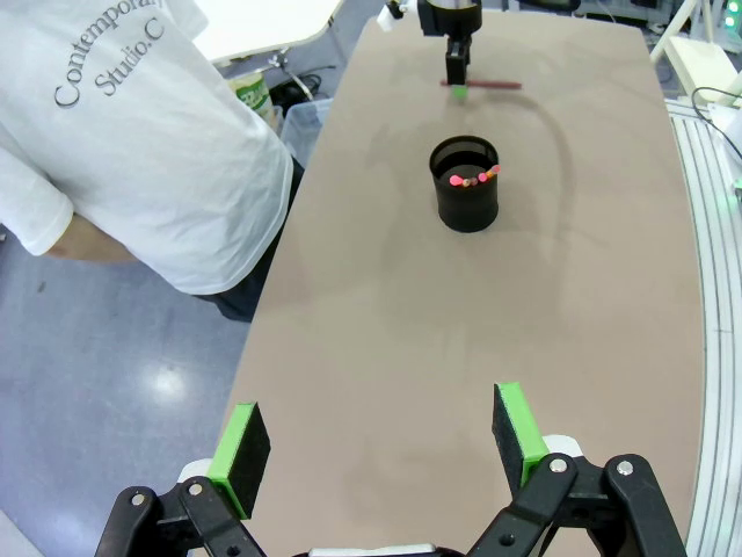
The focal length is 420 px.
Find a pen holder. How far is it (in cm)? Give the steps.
Pixel: (467, 209)
Endpoints: (464, 136), (464, 231)
Apparent size = 231 - 136 = 95 px
True size: about 12.4 cm
Distance from the camera = focal length * true size / apparent size = 420 * 12.4 / 95 = 54.8 cm
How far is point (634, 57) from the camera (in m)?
0.607
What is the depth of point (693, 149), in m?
0.652
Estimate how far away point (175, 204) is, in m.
0.601
